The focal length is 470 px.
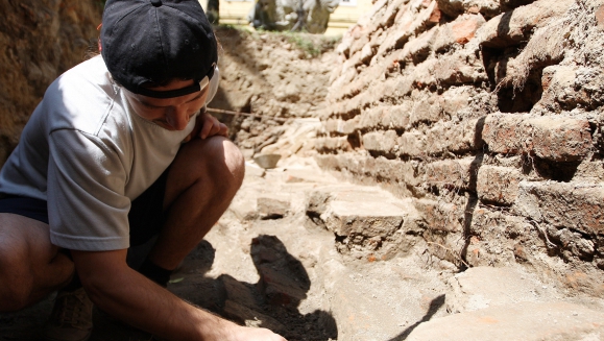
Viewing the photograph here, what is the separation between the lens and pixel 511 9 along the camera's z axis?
183 centimetres

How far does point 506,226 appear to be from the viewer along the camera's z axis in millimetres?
1594

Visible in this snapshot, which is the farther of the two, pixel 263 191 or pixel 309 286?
pixel 263 191

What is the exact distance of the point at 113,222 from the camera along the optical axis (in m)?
1.32

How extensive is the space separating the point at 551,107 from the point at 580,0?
0.33 meters

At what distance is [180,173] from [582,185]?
140 cm

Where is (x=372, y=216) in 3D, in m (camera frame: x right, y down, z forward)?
(0.33, 0.21, 2.20)

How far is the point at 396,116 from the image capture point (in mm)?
2589

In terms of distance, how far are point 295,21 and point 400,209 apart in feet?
28.6

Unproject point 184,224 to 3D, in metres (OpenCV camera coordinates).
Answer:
(-0.48, 0.22, 1.92)

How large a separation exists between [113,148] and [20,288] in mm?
500

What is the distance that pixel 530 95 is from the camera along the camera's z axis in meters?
1.68

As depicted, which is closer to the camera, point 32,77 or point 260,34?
point 32,77

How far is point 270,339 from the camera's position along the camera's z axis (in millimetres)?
1249

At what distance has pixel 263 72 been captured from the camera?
649 centimetres

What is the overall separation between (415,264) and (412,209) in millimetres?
288

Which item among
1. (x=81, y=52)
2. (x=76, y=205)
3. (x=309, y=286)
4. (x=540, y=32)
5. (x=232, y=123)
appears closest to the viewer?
(x=76, y=205)

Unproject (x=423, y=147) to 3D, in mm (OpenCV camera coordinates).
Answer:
(581, -110, 2279)

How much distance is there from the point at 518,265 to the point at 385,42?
196cm

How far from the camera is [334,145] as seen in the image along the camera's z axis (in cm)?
402

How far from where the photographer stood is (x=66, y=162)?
4.30ft

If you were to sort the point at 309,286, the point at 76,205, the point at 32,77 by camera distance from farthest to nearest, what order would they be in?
1. the point at 32,77
2. the point at 309,286
3. the point at 76,205
